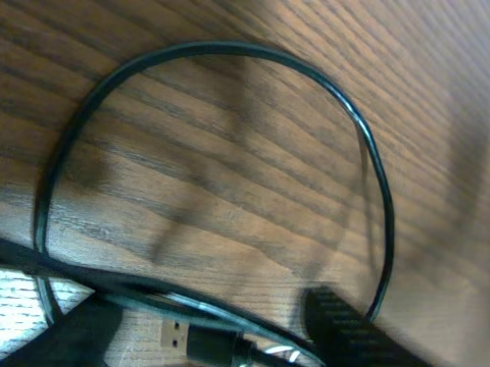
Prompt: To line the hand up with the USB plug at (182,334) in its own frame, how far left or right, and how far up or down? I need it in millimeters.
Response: 12 millimeters to the left and 38 millimeters down

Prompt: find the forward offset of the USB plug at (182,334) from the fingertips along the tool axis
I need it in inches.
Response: ~0.8 inches

